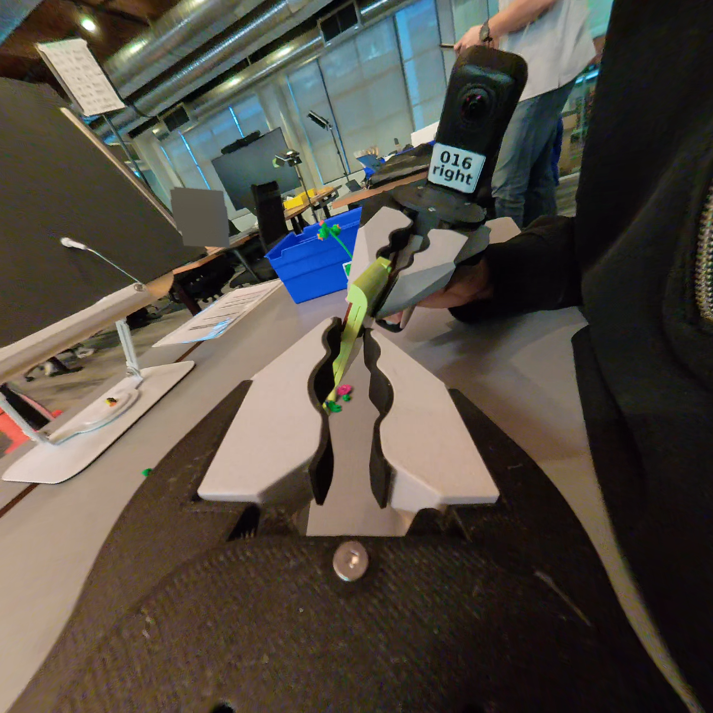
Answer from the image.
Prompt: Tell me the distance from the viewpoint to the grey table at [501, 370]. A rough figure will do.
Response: 26 centimetres

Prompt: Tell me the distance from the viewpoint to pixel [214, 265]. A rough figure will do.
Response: 254 centimetres

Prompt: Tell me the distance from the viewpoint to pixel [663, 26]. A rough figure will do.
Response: 14 centimetres

